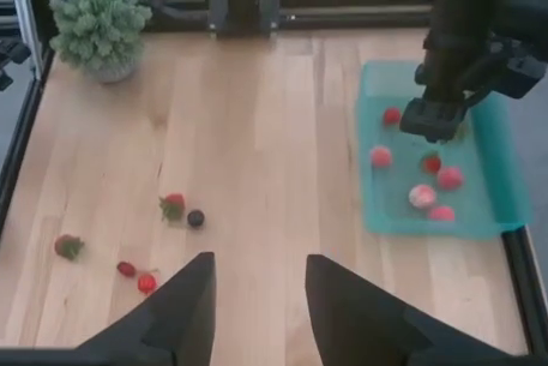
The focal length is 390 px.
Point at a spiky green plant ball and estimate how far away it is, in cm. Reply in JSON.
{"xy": [100, 29], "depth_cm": 56.5}
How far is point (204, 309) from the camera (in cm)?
8.6
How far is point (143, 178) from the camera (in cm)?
59.5
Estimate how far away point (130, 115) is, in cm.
64.2
